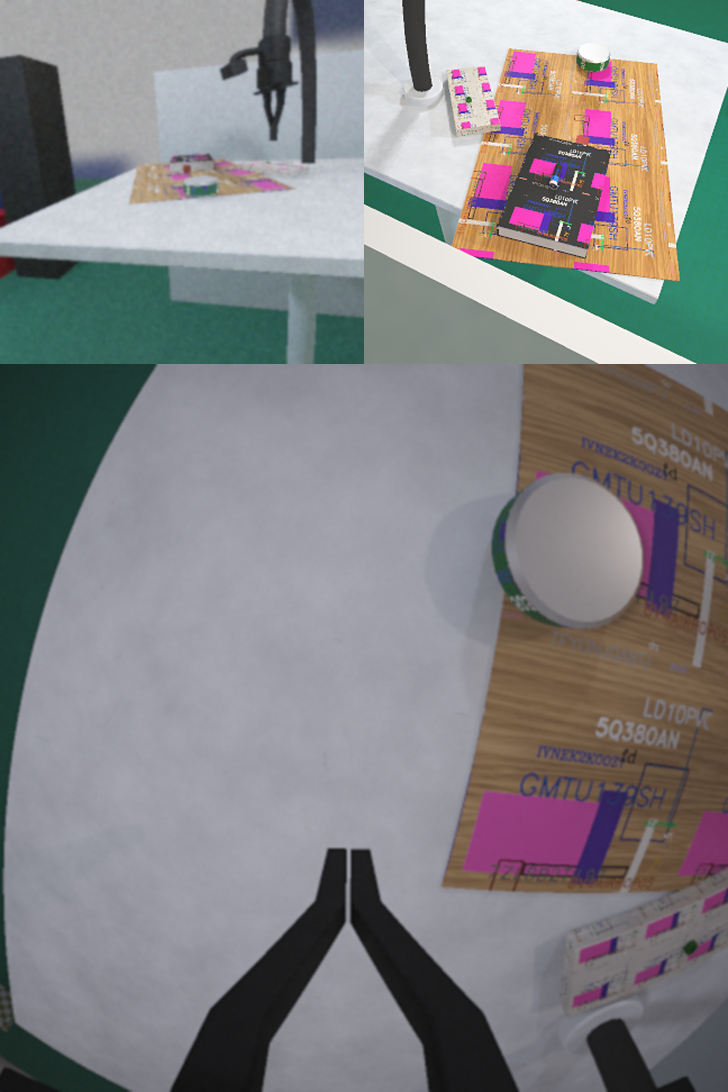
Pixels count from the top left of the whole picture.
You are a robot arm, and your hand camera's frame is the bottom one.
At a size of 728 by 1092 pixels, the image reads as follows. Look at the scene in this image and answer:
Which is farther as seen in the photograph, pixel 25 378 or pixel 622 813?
pixel 25 378

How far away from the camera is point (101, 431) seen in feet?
3.092

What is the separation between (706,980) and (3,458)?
2.172 metres

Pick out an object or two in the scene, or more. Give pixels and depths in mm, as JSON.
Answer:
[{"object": "nut", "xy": [691, 947], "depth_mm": 272}, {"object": "box", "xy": [657, 937], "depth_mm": 274}, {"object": "can", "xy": [568, 552], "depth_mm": 191}]

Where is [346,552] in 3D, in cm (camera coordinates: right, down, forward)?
(-0.9, -9.8, 22.8)

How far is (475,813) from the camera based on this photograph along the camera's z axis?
26.6cm

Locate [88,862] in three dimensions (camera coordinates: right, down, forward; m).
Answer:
(-0.219, 0.108, 0.285)

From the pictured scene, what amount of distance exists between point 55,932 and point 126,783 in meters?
0.213

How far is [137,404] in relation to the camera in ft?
0.652

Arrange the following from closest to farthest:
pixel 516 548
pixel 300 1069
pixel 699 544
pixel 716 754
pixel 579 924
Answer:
pixel 516 548 → pixel 699 544 → pixel 716 754 → pixel 579 924 → pixel 300 1069

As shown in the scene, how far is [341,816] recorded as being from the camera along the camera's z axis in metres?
0.270

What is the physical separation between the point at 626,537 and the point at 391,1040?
436 millimetres

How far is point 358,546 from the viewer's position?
0.228 meters

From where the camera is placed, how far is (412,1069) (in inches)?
13.74

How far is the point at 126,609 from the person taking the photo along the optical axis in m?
0.236

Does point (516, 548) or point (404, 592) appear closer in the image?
point (516, 548)

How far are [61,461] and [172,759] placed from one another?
1.403 meters

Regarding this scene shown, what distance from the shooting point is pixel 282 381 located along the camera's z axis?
0.199 meters
